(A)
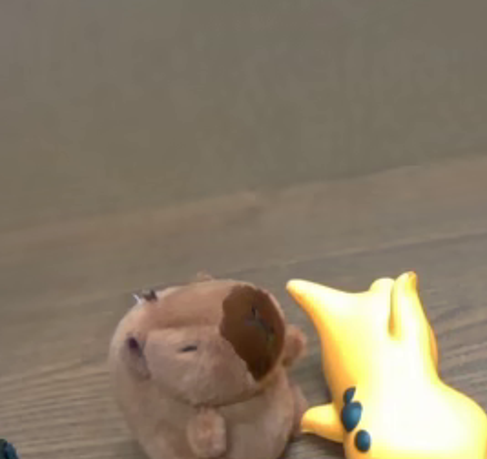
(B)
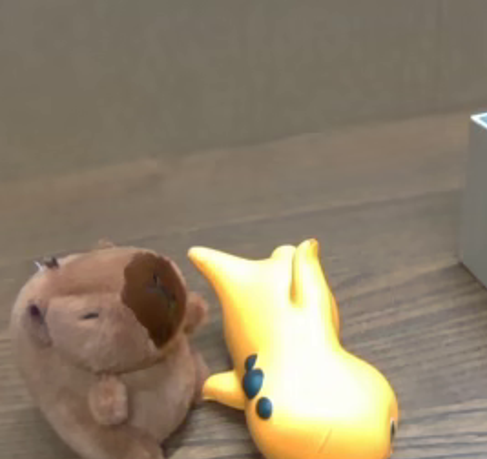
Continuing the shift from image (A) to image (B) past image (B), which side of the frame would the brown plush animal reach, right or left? Left
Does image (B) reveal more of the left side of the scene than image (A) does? No
